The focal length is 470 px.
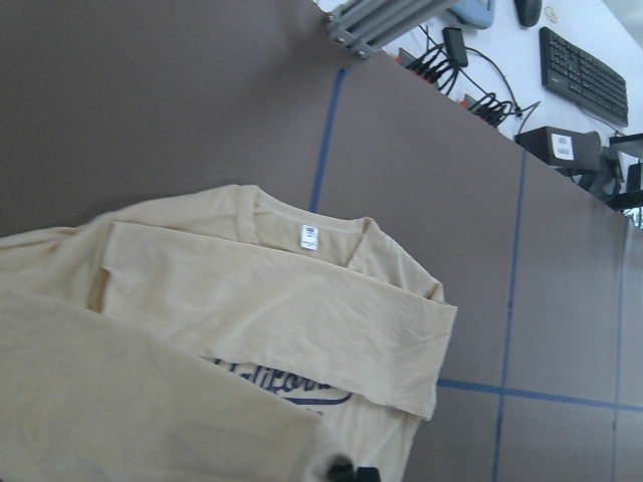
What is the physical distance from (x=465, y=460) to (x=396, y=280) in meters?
0.272

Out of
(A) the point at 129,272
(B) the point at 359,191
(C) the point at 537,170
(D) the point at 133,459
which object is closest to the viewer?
(D) the point at 133,459

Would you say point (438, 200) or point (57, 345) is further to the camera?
point (438, 200)

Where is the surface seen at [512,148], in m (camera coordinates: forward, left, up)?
(0.779, -0.318, 0.160)

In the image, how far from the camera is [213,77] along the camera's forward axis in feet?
1.509

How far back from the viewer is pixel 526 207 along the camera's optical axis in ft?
2.583

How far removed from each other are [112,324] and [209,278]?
0.427ft

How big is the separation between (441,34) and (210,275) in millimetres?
669

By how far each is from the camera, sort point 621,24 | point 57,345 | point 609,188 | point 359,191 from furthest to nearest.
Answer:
point 621,24 > point 609,188 > point 359,191 > point 57,345

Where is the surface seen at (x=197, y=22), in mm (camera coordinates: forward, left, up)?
(455, 121, 216)

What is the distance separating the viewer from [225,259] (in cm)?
44.6

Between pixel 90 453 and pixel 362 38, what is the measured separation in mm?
487

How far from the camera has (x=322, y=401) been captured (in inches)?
19.31

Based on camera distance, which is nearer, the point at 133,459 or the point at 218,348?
the point at 133,459

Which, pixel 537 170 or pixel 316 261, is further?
pixel 537 170

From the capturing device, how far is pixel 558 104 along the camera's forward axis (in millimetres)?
1087

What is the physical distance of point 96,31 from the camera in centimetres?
39.8

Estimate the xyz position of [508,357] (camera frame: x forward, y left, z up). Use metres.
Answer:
(0.717, -0.286, -0.175)

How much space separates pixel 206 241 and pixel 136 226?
0.218 feet

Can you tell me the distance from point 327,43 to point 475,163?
301mm

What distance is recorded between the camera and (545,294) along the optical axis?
79.7 centimetres

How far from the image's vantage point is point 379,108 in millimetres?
596

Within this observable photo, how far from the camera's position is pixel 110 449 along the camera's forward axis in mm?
281
